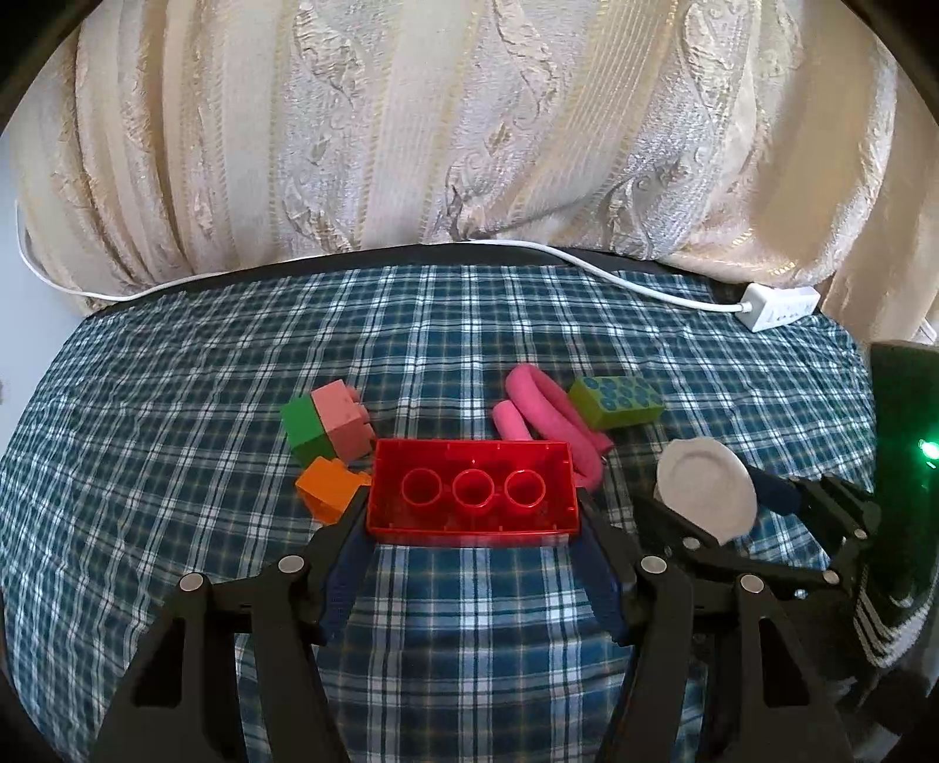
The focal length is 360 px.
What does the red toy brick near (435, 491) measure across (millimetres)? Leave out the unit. 33
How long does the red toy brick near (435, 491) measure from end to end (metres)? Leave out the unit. 0.063
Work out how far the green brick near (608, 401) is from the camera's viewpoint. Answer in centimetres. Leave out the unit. 18.6
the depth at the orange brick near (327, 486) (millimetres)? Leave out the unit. 145
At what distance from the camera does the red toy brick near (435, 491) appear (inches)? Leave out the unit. 4.3
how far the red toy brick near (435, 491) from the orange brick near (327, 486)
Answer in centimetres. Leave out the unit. 6.3
